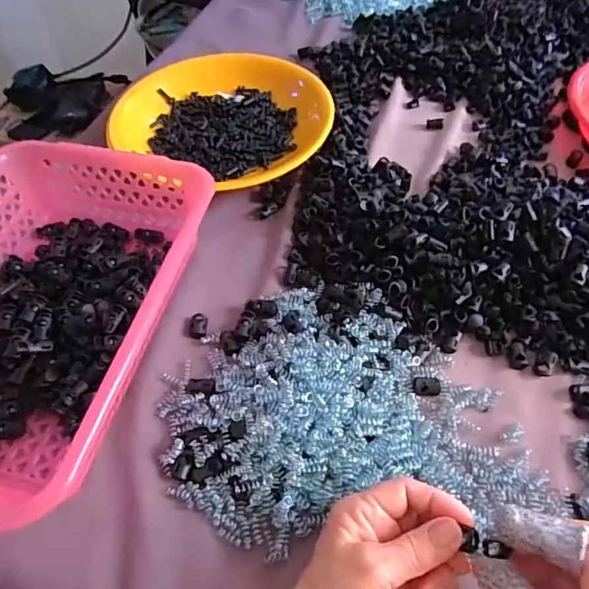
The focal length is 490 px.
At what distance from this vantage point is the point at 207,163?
1.741ft

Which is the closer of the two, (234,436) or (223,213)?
(234,436)

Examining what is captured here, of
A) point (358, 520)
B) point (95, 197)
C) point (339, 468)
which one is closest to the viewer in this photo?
point (358, 520)

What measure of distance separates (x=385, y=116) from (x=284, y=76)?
5.13 inches

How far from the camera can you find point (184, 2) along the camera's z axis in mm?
985

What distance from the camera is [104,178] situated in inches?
18.13

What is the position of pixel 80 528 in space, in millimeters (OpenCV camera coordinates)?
(-143, 156, 328)

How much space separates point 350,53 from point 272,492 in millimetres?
556

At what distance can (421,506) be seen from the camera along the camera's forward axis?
28.9 cm

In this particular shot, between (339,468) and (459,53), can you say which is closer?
(339,468)

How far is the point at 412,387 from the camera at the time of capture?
0.375 meters

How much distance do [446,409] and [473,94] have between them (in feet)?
1.340

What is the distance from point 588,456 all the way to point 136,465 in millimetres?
318

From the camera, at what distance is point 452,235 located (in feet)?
1.379

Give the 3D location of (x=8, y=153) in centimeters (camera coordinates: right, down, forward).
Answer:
(-26.0, -12.8, 44.5)

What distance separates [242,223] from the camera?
49.1 cm

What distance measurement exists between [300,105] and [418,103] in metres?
0.146

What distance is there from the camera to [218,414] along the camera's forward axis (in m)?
0.356

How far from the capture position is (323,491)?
32.8 cm

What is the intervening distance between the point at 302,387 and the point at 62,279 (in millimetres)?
231

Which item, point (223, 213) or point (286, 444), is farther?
point (223, 213)

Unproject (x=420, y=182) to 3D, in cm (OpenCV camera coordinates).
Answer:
(13.2, -11.7, 51.0)

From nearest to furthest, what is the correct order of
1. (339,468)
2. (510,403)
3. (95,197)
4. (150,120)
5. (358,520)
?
1. (358,520)
2. (339,468)
3. (510,403)
4. (95,197)
5. (150,120)
